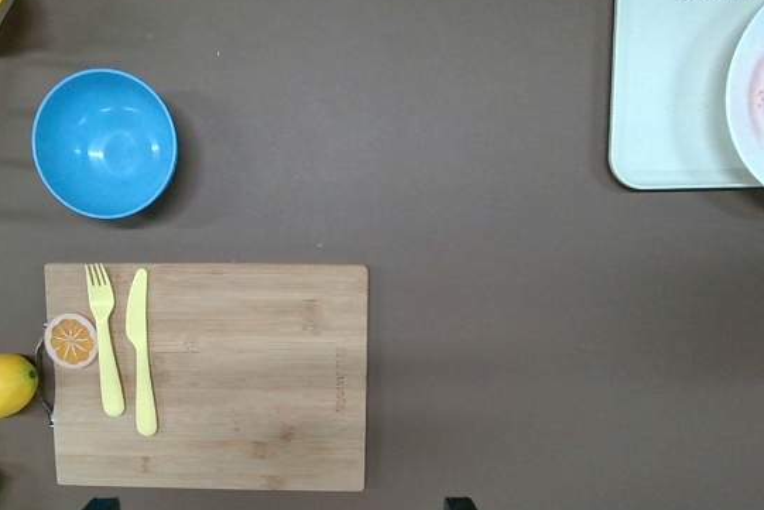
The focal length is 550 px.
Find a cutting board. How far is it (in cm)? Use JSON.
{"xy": [259, 345], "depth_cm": 56.1}
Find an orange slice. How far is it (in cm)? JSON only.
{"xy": [69, 335], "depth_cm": 56.2}
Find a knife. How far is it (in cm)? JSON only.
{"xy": [136, 311], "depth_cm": 55.7}
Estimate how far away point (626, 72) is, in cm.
53.4
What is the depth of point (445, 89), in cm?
54.1
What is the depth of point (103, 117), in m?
0.533
